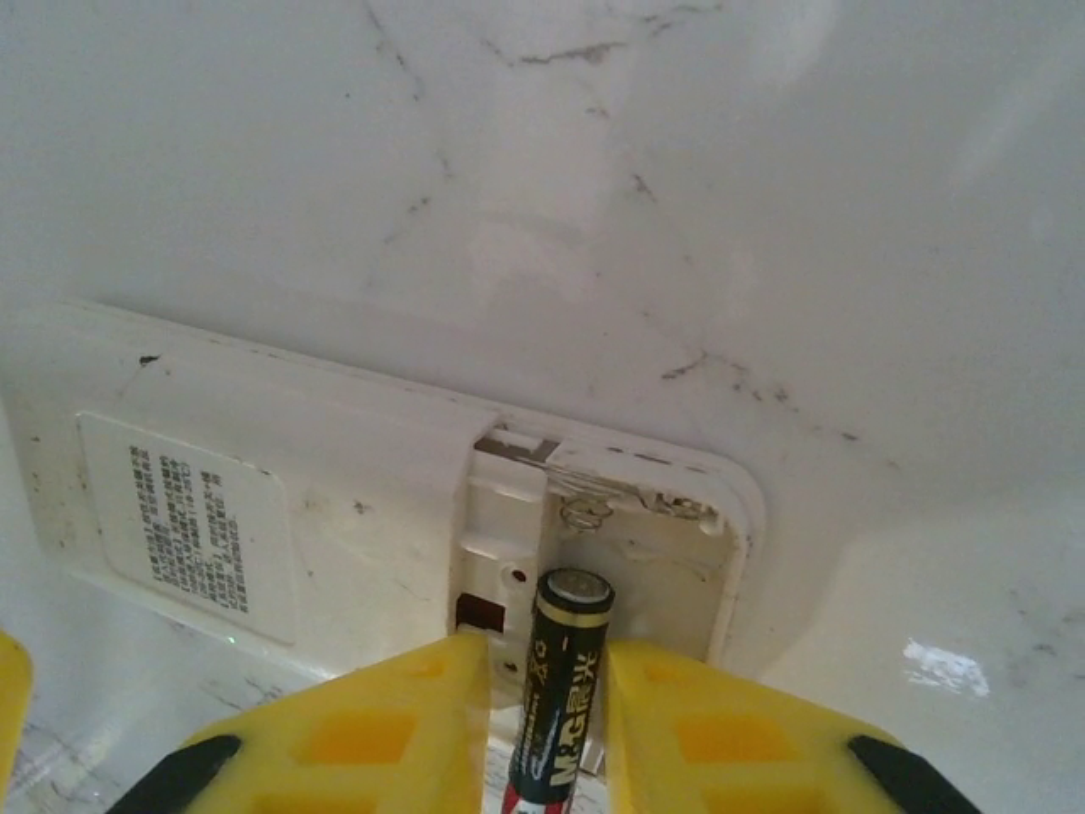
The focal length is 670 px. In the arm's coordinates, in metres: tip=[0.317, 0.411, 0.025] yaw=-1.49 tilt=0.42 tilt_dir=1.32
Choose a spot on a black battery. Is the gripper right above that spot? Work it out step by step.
Black battery: pixel (567, 677)
Spot straight below the gripper: (546, 670)
Error right in the picture ≈ 0.004 m
Error up in the picture ≈ 0.004 m
Picture right, in the arm's axes = (cos(yaw), sin(yaw)) = (cos(-1.49), sin(-1.49)) = (0.081, -0.997)
Picture up, in the arm's axes = (-sin(yaw), cos(yaw)) = (0.997, 0.081)
Move = error right × picture right + error up × picture up = 0.004 × (0.081, -0.997) + 0.004 × (0.997, 0.081) = (0.004, -0.004) m
New position = tip + move = (0.317, 0.411) + (0.004, -0.004) = (0.321, 0.407) m
Length of the move = √(0.004² + (-0.004)²) = 0.006 m
Lined up (within 0.02 m)? 0.006 < 0.02, so yes
